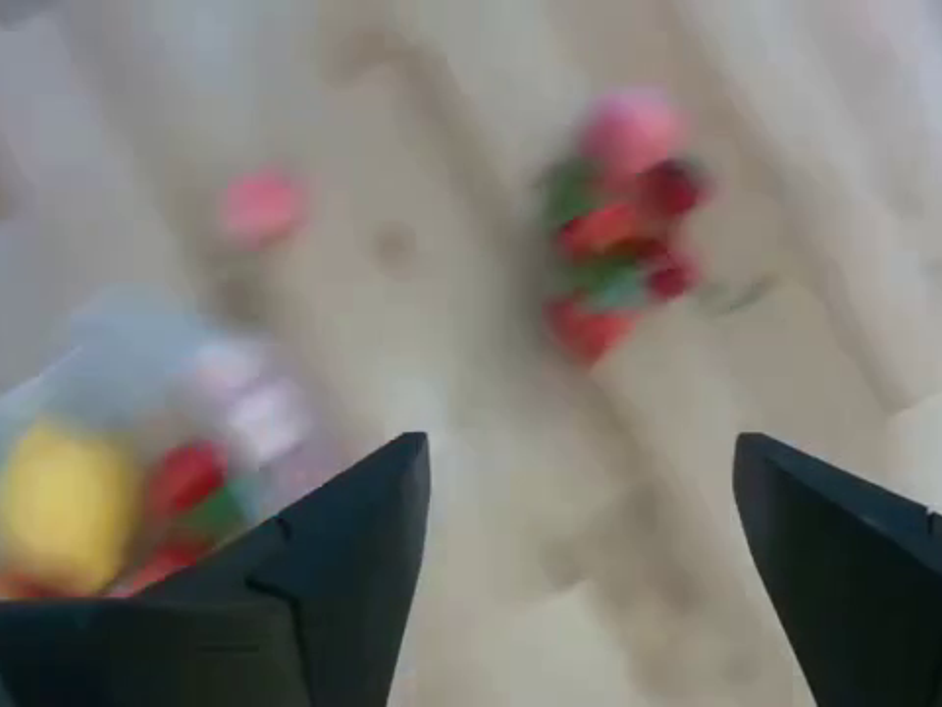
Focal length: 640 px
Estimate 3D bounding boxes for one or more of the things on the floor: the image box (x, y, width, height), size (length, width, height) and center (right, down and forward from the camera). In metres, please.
dark red berry: [650, 267, 41, 33], [0.014, 0.010, 0.019], [0.073, -0.026, 0.235] m
pink round toy: [220, 169, 86, 80], [0.034, 0.027, 0.020], [-0.084, -0.057, 0.253] m
pink round toy: [581, 88, 102, 93], [0.038, 0.034, 0.018], [0.061, -0.085, 0.235] m

